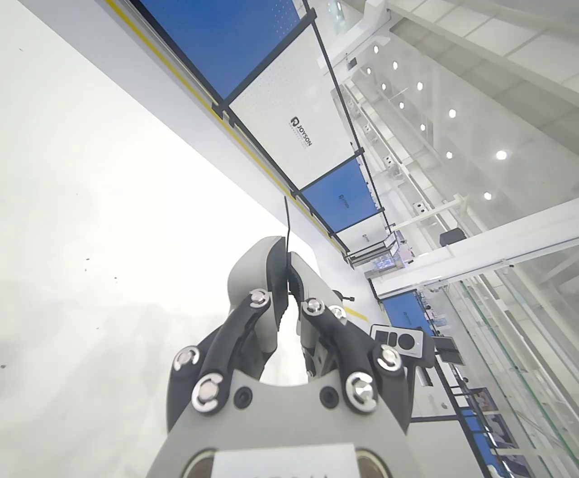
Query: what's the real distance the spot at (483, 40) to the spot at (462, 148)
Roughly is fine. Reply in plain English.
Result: The distance of the spot at (483, 40) from the spot at (462, 148) is about 6 feet.
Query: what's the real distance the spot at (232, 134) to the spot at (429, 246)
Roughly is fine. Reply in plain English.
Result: The distance of the spot at (232, 134) from the spot at (429, 246) is about 15 feet.
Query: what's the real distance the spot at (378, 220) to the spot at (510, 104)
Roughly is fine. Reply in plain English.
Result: The distance of the spot at (378, 220) from the spot at (510, 104) is about 9 feet.
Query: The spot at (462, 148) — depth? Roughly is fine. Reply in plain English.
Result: The spot at (462, 148) has a depth from the camera of 13 feet.
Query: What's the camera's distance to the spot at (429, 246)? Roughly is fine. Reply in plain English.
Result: Seen from the camera, the spot at (429, 246) lies at a depth of 15 feet.
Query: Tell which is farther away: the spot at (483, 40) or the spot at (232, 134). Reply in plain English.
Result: Given the spot at (483, 40) and the spot at (232, 134), the farther one from the lens is the spot at (483, 40).
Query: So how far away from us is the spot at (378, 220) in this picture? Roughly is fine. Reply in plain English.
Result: The spot at (378, 220) appears at a camera distance of 10 feet.
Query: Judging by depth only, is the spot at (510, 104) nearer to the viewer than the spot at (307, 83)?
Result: No
